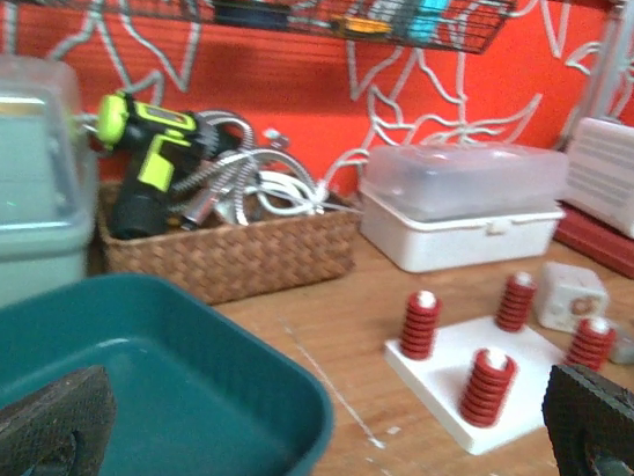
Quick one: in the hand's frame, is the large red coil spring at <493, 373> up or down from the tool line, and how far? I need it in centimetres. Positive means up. -15.4
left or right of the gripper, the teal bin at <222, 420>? left
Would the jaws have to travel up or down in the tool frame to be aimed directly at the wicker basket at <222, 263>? down
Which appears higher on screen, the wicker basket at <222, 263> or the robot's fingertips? The wicker basket at <222, 263>.
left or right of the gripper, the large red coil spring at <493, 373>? right
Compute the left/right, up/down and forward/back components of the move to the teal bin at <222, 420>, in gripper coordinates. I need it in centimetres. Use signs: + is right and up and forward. [-7.7, -19.5, 16.2]
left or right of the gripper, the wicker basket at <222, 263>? left
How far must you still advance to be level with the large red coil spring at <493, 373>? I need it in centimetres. 16.8
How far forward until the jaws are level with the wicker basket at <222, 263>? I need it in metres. 0.309
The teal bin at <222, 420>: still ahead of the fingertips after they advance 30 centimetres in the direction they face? No.
